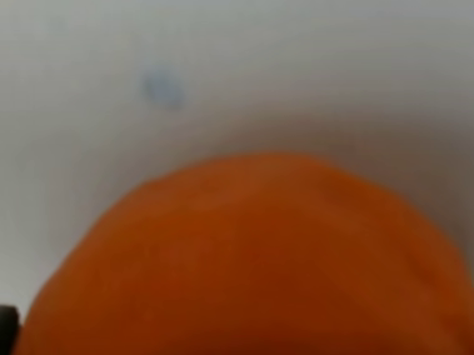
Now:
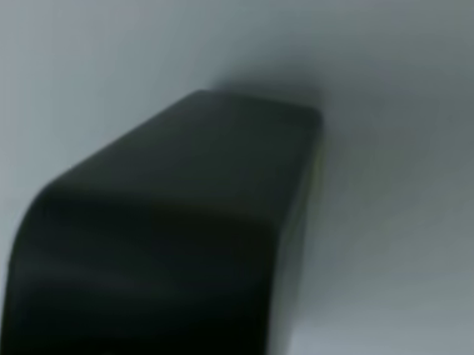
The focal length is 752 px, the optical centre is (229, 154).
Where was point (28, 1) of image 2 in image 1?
out of view
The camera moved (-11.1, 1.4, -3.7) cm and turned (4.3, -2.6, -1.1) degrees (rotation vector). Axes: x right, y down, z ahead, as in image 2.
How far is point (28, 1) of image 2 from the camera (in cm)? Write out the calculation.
Match in image 1: out of view, so can't triangulate
Depth by eye: about 19.7 cm
